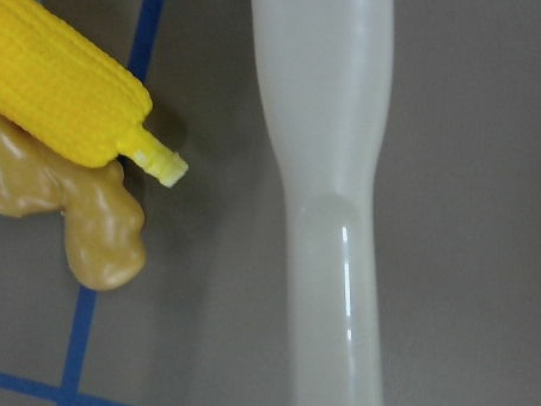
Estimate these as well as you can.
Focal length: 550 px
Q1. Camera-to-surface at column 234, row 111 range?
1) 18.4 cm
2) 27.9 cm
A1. 2)

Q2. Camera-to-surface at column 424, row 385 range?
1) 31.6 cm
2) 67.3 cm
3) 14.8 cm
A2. 1)

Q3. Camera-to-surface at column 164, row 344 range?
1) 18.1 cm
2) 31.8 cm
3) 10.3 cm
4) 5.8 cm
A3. 2)

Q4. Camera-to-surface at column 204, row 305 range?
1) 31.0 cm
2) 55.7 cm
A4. 1)

